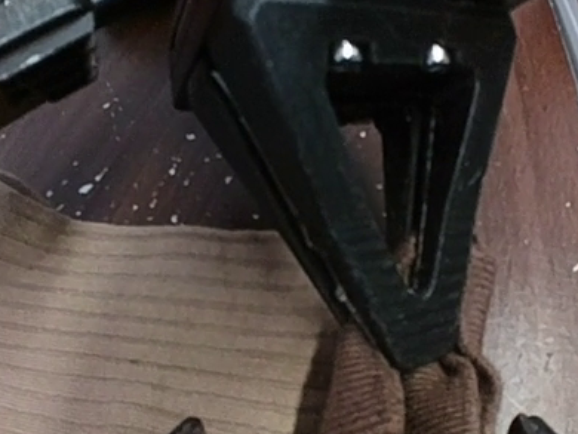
am i right that pixel (202,295) is further from camera than pixel (88,175)
Write 1 for yes and 0 for no. -> 0
Need depth of pixel (224,234) from the camera. Report lengths in inches. -> approx. 6.1 in
Camera distance of pixel (362,55)? Report lengths in inches. -> approx. 3.3 in
Camera distance of pixel (113,222)? Report lengths in inches. -> approx. 6.4 in
